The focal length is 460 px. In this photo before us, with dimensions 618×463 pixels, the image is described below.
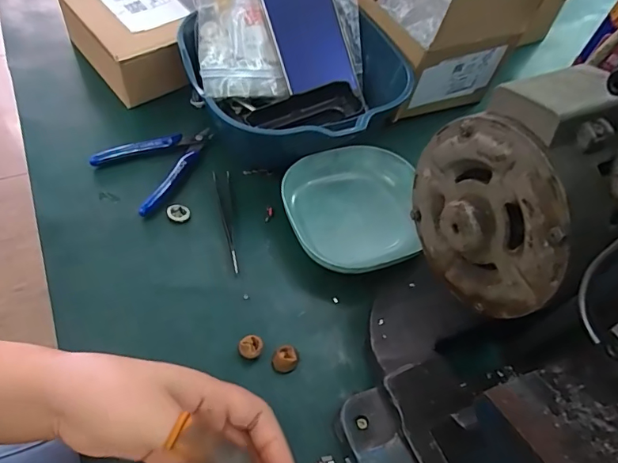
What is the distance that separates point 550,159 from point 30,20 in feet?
2.01

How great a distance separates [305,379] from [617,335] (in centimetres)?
20.6

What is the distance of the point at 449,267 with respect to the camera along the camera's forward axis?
348 millimetres

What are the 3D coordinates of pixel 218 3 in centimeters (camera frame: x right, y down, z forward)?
(-9.3, -22.4, 48.2)

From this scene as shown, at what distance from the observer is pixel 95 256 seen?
0.39 m

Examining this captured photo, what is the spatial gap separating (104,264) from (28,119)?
21.6 centimetres

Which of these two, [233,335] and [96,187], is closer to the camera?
[233,335]

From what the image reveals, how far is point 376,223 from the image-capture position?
0.46m

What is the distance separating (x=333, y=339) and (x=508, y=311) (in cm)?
13.0

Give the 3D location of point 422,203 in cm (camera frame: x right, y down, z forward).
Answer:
(8.2, -1.9, 36.4)

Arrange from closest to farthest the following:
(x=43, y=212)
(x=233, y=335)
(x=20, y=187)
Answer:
(x=233, y=335) < (x=43, y=212) < (x=20, y=187)

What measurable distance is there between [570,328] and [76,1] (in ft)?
1.84

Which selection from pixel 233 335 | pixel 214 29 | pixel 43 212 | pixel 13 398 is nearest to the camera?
pixel 13 398

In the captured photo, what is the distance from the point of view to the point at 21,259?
1.16m

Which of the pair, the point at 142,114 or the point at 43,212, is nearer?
the point at 43,212

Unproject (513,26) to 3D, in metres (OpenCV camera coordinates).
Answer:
(0.192, -0.193, 0.504)

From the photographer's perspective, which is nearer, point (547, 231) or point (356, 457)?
point (547, 231)

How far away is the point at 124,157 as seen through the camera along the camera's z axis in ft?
1.50

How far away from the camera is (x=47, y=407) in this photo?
0.24 metres

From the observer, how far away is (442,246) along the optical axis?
353 millimetres

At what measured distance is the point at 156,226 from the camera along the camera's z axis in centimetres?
41.8

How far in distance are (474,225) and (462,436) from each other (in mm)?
127

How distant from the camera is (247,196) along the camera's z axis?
45.5cm
